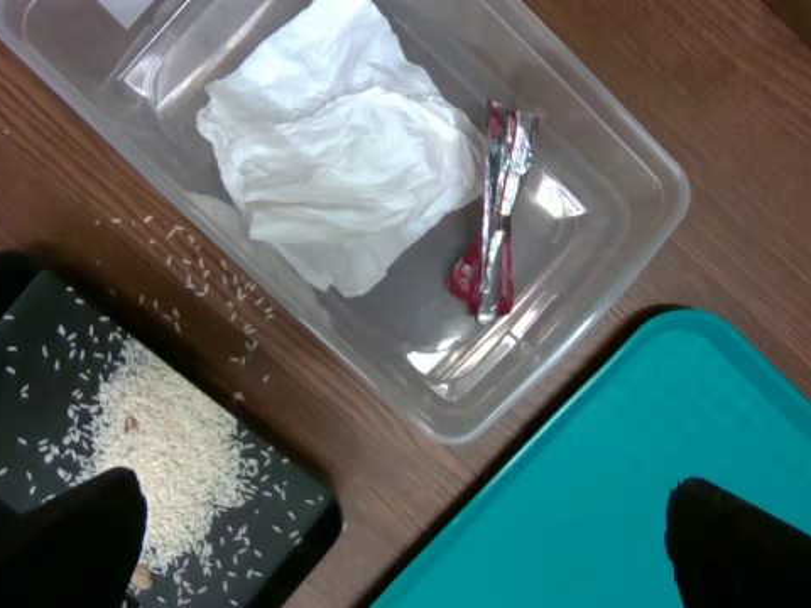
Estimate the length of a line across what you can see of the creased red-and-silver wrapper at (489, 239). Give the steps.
Real size ≈ 12.6 cm
Edges: (478, 321), (507, 108)
Size in pixels = √((507 − 478)² + (321 − 108)²) = 215 px
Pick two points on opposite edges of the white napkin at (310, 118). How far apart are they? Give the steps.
Real size ≈ 15.6 cm
Edges: (254, 50), (412, 242)
Size in pixels = √((412 − 254)² + (242 − 50)²) = 249 px
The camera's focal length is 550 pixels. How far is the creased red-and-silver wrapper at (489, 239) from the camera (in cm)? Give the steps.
Distance = focal length × real size / size in pixels = 550 × 12.6 / 215 = 32.2 cm
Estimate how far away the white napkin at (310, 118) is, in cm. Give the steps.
Distance = focal length × real size / size in pixels = 550 × 15.6 / 249 = 34.5 cm
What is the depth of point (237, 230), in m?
0.35
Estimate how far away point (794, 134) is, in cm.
38.4
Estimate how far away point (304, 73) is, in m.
0.34
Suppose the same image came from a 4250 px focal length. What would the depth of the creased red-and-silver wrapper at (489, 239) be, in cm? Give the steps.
Distance = focal length × real size / size in pixels = 4250 × 12.6 / 215 = 249.1 cm
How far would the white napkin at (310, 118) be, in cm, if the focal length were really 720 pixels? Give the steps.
Distance = focal length × real size / size in pixels = 720 × 15.6 / 249 = 45.1 cm
